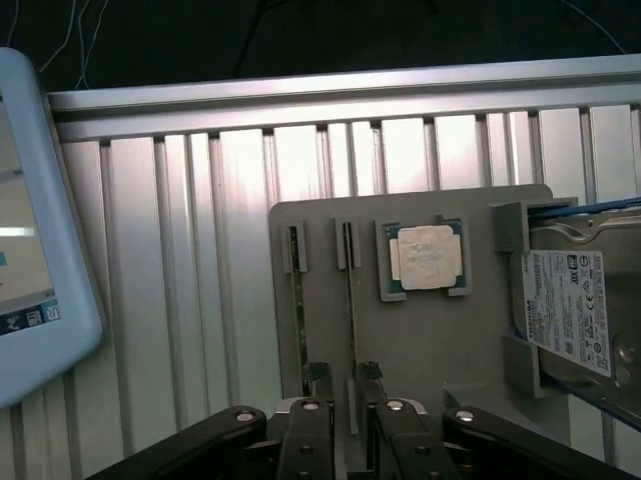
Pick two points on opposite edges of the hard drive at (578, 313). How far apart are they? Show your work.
Real size ≈ 10.0 cm
Edge pixels: (578, 215), (578, 395)
Size in pixels = 395 - 215 = 180 px
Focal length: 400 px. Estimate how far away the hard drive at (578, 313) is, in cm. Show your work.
Depth = focal length × real size / size in pixels = 400 × 10.0 / 180 = 22.2 cm
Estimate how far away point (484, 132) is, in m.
0.297
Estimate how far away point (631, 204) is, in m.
0.178
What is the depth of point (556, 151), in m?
0.296
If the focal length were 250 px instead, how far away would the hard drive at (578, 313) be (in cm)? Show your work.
Depth = focal length × real size / size in pixels = 250 × 10.0 / 180 = 13.9 cm
